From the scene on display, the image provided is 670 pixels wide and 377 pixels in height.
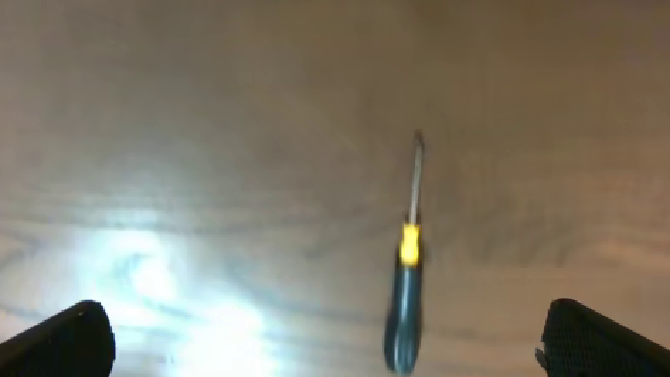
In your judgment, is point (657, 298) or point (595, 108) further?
point (657, 298)

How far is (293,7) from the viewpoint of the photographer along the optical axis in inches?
10.38

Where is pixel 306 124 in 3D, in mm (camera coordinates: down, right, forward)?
(-39, -17, 279)

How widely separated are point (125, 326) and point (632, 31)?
369 mm

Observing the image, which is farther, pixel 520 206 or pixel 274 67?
pixel 520 206

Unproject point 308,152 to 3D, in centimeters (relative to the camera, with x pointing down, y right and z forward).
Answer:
(-2.2, -1.7, 28.3)

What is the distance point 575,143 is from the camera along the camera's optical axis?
11.33 inches

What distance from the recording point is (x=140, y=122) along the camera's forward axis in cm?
27.5

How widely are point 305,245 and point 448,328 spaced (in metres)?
0.111

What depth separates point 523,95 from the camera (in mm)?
280

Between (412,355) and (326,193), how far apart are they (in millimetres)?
116

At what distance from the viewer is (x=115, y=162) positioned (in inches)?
11.02

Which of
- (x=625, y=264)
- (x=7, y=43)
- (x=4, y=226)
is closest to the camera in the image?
(x=7, y=43)

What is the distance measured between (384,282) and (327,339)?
5.5cm

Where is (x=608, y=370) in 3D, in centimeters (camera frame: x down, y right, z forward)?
(3.0, 4.5, 7.8)

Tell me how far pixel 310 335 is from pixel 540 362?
0.157m

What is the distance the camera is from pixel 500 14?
0.269 meters

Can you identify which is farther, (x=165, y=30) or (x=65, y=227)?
(x=65, y=227)

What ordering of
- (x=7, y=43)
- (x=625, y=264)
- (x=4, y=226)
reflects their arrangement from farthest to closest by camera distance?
(x=625, y=264), (x=4, y=226), (x=7, y=43)

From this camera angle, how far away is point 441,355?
31.7 cm

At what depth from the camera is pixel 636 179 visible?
294 millimetres

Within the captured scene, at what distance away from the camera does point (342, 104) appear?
0.277 meters

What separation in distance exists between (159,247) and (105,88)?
0.341ft
